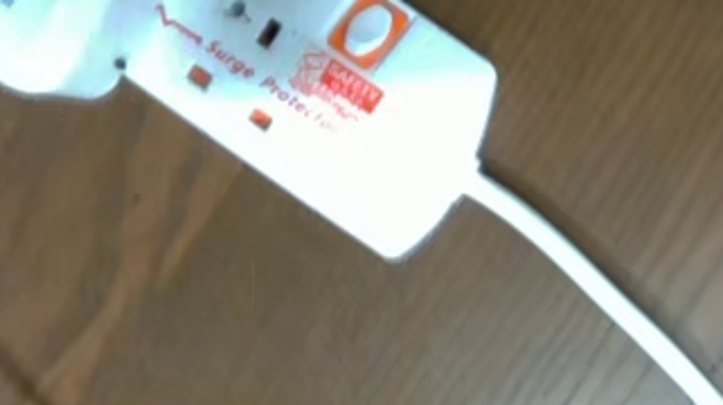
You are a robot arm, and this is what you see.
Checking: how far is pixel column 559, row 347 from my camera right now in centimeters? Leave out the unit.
23.0
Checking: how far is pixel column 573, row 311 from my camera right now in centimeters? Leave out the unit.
22.8
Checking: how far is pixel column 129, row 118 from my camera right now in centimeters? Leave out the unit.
25.9
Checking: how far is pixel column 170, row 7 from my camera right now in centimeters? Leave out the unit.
22.5
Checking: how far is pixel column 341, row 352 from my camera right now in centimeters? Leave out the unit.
24.7
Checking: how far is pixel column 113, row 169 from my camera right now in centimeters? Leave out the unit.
26.1
